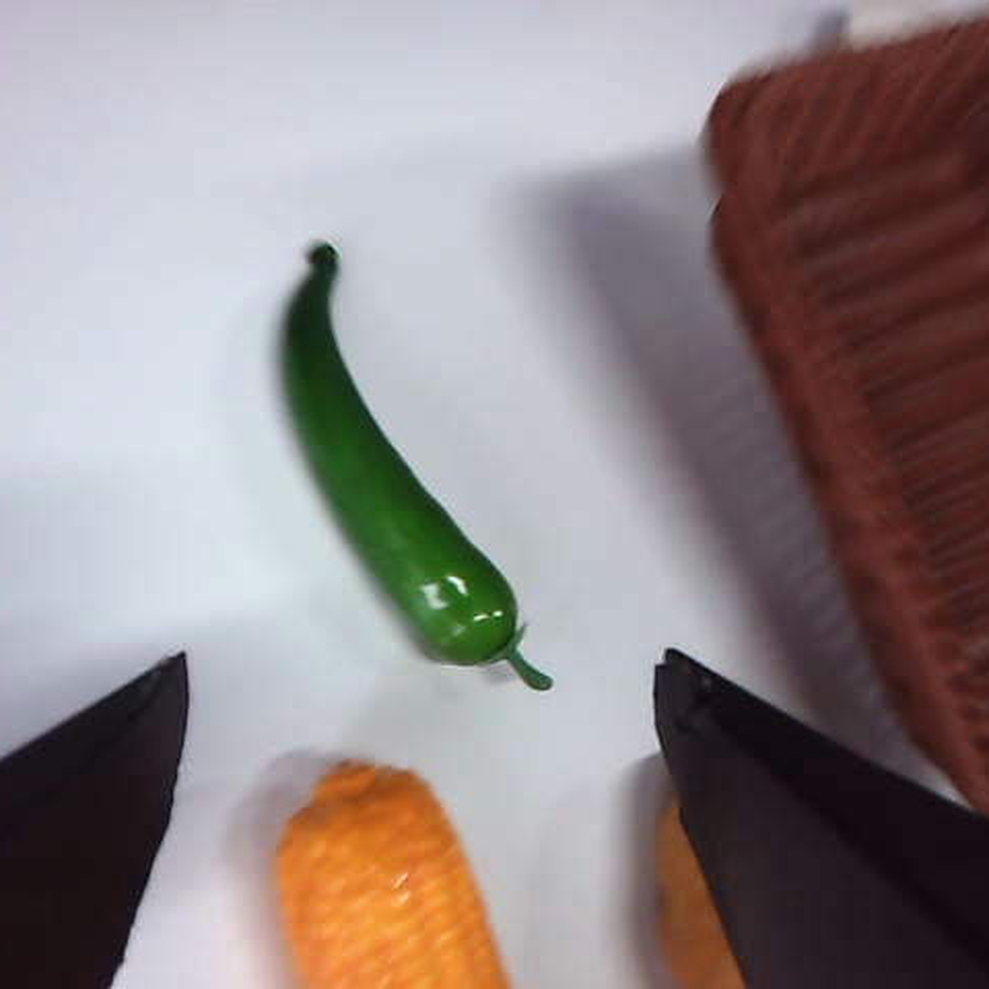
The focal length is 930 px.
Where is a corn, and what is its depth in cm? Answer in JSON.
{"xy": [378, 889], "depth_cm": 21.7}
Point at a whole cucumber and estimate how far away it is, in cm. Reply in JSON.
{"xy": [392, 497], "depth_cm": 29.3}
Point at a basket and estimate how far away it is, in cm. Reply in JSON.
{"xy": [924, 394], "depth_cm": 37.1}
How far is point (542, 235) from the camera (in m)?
0.41
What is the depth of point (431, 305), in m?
0.37
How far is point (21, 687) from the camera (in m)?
0.26
